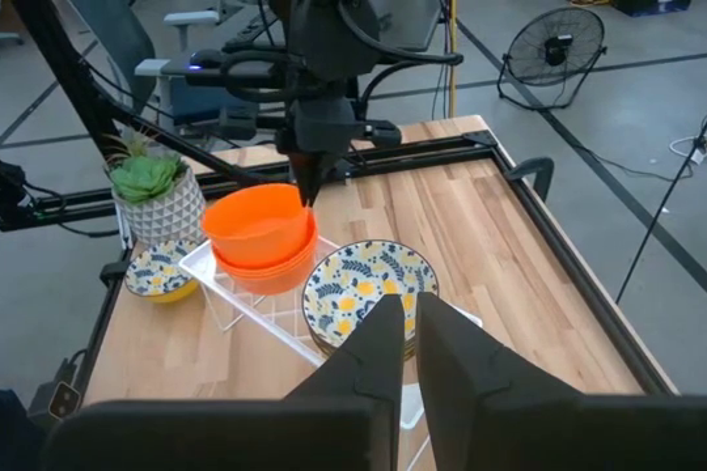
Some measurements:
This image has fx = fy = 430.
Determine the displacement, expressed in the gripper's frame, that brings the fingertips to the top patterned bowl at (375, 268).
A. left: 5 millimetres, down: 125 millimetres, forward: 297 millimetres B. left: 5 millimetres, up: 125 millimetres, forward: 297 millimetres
A
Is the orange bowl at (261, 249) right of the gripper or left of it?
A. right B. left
B
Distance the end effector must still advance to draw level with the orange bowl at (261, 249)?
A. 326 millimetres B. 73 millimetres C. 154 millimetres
A
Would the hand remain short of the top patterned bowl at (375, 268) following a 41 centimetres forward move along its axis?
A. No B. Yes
A
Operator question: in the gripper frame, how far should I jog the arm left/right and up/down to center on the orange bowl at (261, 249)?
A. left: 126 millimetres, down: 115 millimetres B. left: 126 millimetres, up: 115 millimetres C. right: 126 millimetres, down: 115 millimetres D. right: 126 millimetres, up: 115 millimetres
A
